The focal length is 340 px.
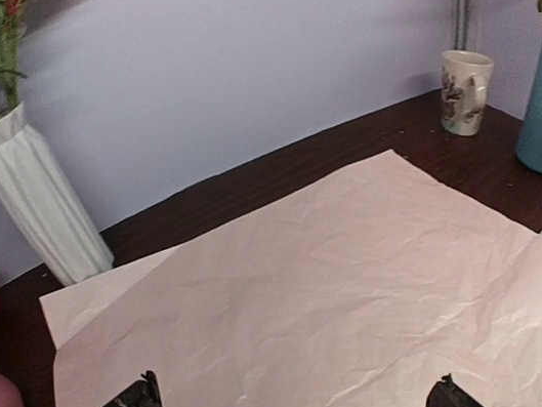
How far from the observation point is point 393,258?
0.362 metres

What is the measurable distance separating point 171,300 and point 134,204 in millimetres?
216

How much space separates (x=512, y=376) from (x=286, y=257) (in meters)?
0.269

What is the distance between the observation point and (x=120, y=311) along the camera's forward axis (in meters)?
0.356

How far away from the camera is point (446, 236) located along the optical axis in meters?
0.370

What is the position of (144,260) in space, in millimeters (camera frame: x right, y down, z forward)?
(-159, 70, 409)

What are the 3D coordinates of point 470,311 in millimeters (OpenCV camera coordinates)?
(196, 104, 287)

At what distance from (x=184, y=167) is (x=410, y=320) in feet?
1.292

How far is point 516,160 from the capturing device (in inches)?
18.47

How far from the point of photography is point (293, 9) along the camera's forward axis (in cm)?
48.5

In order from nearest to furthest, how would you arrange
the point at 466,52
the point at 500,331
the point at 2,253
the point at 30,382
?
the point at 500,331 → the point at 30,382 → the point at 2,253 → the point at 466,52

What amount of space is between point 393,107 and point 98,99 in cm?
55.1

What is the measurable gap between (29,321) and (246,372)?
315mm

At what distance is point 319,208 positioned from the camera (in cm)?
44.8

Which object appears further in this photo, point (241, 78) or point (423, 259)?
point (241, 78)

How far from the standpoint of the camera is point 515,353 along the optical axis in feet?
0.776

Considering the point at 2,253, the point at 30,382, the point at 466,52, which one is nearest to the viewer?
the point at 30,382

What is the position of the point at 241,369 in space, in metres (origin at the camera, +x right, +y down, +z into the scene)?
(-0.028, 0.147, 0.282)

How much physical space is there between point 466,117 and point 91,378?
0.654m

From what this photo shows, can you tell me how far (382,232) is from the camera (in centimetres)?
39.5

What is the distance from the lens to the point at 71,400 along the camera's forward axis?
260 millimetres

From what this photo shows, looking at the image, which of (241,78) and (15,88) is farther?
(241,78)

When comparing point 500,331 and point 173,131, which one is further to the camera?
point 173,131
